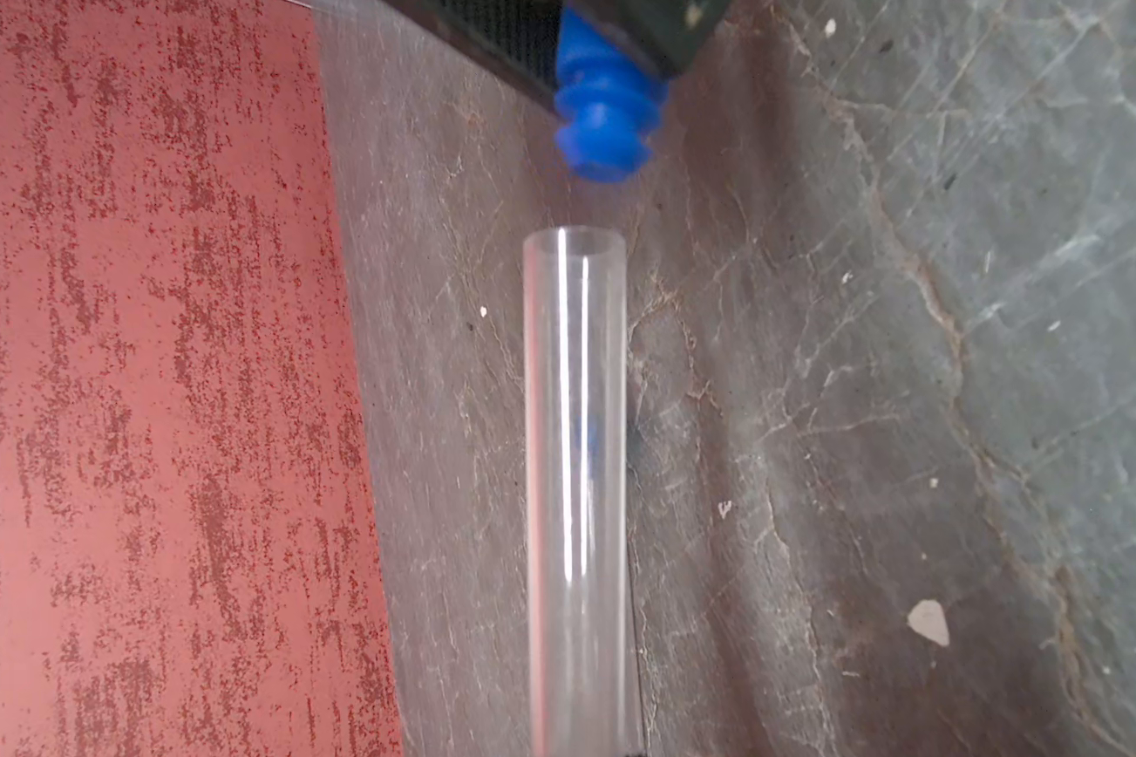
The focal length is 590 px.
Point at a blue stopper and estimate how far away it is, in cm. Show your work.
Position in the image: (611, 98)
Edge pixels: (557, 91), (660, 105)
Apparent span = √((660 - 557)² + (105 - 91)²) = 104 px
Actual span ≈ 1.4 cm
Depth = focal length × actual span / apparent span = 590 × 1.4 / 104 = 7.9 cm
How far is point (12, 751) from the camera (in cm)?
39.9
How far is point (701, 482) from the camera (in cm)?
18.2
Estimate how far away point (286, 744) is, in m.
0.483
